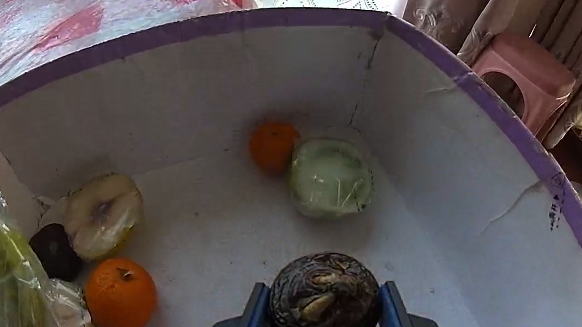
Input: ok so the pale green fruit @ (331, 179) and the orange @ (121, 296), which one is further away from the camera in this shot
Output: the pale green fruit
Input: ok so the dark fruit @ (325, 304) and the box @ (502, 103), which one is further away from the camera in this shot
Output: the box
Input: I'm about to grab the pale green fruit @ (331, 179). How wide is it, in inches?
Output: around 2.3 in
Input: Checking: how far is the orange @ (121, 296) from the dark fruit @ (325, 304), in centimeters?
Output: around 12.1 cm
